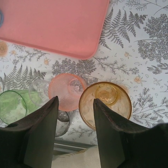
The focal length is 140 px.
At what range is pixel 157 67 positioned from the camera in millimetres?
329

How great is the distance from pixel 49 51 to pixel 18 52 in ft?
0.32

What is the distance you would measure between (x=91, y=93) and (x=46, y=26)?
248 mm

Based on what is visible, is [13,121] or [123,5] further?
[123,5]

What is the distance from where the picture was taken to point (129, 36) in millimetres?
334

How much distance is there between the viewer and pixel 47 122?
9.4cm

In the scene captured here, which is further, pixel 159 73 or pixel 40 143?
pixel 159 73

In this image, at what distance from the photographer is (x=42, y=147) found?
0.268ft

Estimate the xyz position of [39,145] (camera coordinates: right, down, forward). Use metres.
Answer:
(-0.024, 0.034, 0.074)

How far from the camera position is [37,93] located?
36.4 cm

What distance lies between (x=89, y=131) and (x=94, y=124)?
0.15 m

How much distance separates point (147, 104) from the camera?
340 millimetres

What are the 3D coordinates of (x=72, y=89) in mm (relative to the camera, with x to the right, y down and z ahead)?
(-30, 14, 366)

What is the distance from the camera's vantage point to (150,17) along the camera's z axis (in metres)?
0.32

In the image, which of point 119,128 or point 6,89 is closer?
point 119,128

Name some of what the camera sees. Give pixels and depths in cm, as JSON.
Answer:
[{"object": "bench", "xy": [160, 52], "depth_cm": 32.5}]

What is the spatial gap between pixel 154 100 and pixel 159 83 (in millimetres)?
41

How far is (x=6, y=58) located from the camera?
1.319 feet
